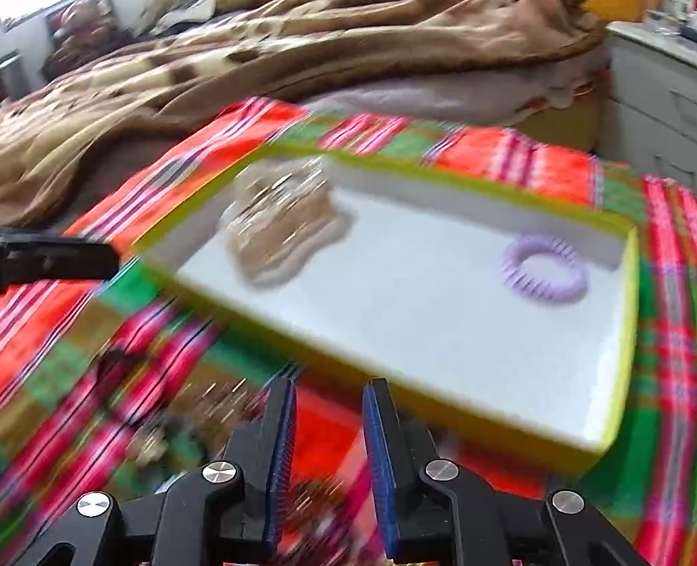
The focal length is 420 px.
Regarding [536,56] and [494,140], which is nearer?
[494,140]

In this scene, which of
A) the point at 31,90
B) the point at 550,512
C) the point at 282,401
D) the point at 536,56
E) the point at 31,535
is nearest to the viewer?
the point at 550,512

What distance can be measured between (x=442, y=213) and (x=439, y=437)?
0.16 metres

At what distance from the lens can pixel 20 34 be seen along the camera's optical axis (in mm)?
1521

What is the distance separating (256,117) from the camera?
0.43 meters

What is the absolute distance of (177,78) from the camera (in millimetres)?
766

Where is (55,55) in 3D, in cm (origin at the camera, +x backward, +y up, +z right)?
(-152.8, 121.1, -151.5)

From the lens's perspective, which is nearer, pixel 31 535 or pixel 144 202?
pixel 31 535

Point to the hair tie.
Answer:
[546,267]

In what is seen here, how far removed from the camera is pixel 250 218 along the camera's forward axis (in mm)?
240

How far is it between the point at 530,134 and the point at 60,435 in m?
0.82

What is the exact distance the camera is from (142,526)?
60 millimetres

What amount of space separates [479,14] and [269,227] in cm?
96.5

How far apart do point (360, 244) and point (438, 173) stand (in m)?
0.07

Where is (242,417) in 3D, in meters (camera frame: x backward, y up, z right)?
(-0.183, -0.063, -0.049)

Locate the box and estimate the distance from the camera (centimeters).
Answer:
(623,362), 15.0 centimeters

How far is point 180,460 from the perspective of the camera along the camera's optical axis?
17.1 centimetres

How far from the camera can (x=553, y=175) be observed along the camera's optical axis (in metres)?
0.30

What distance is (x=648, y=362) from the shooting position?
17.9 centimetres
